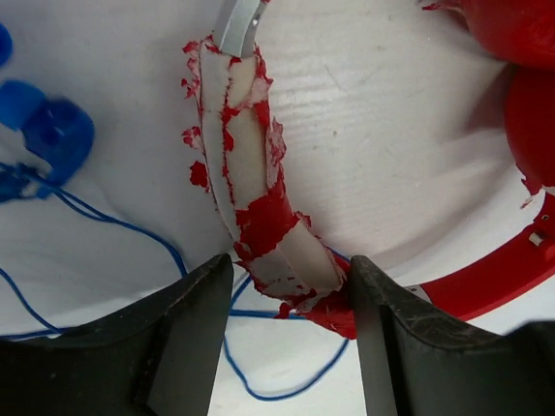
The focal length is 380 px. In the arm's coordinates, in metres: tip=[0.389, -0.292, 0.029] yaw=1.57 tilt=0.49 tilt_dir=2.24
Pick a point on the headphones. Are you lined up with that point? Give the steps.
Headphones: pixel (543, 264)
Going straight down, the gripper lands at: (289, 262)
Error right in the picture ≈ 0.103 m
Error up in the picture ≈ -0.009 m
Picture right, in the arm's axes = (cos(yaw), sin(yaw)) = (cos(1.57), sin(1.57)) = (0.001, 1.000)
Picture up, in the arm's axes = (-sin(yaw), cos(yaw)) = (-1.000, 0.001)
Move = error right * picture right + error up * picture up = 0.103 * (0.001, 1.000) + (-0.009) * (-1.000, 0.001) = (0.009, 0.103) m
Goal = tip + move = (0.389, -0.292) + (0.009, 0.103) = (0.398, -0.189) m
Distance to move = sqrt(0.009^2 + 0.103^2) = 0.103 m
Lined up (within 0.02 m)? 0.103 >= 0.02, so no
